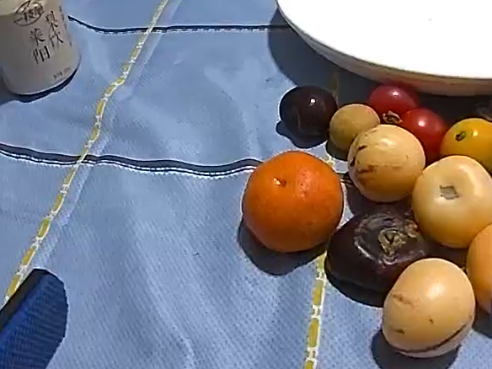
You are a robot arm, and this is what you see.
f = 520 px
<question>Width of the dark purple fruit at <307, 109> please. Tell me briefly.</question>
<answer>That'd be about 31 mm.</answer>
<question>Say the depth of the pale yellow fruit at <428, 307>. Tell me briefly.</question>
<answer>That's 180 mm.</answer>
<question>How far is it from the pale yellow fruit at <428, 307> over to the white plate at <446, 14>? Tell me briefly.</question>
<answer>Roughly 285 mm in a straight line.</answer>
